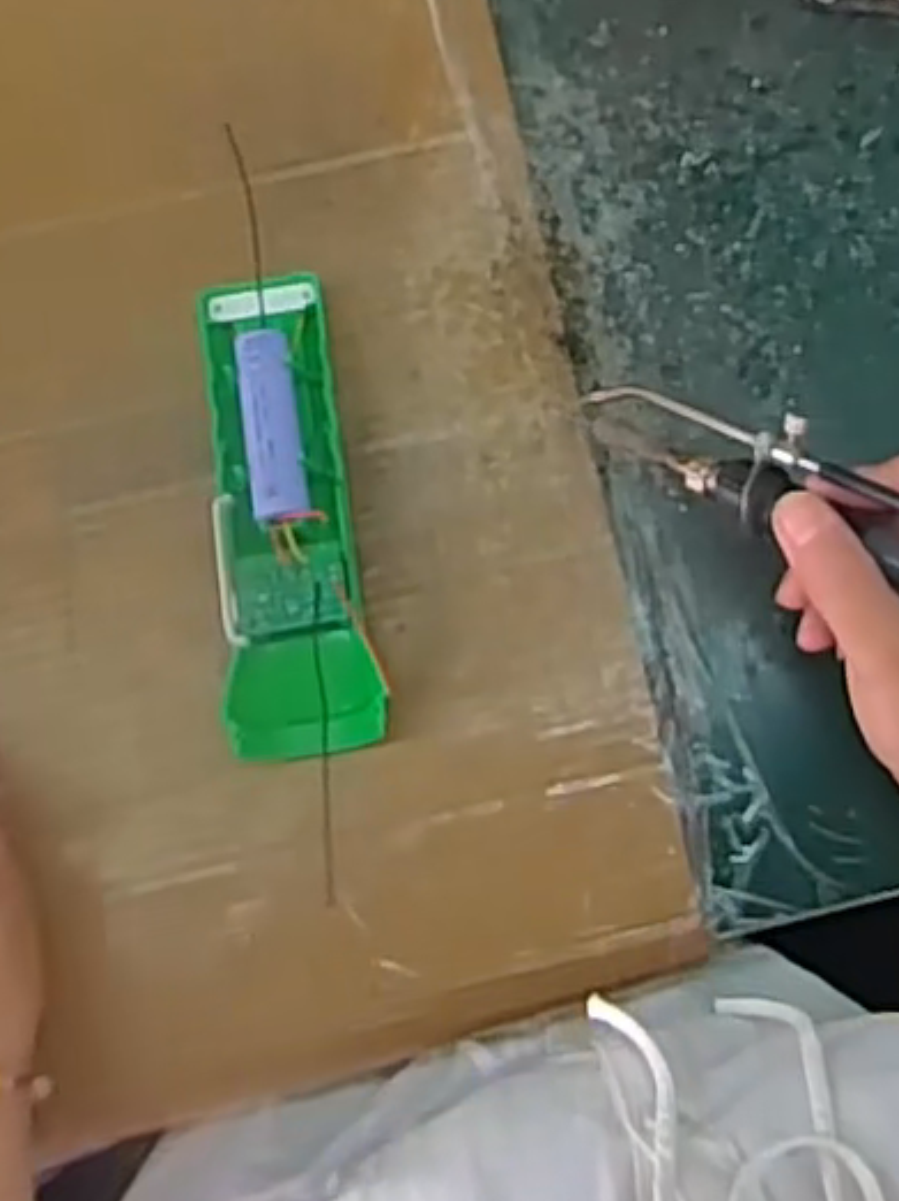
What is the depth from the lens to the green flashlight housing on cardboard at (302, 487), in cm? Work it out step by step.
Edge pixels: (238, 285), (314, 759)
Real span across the view ≈ 15.9 cm
Apparent span = √((314 − 238)² + (759 − 285)²) = 480 px
Focal length ≈ 1410 px
Distance from the camera = focal length × real span ÷ apparent span = 1410 × 15.9 ÷ 480 = 46.7 cm
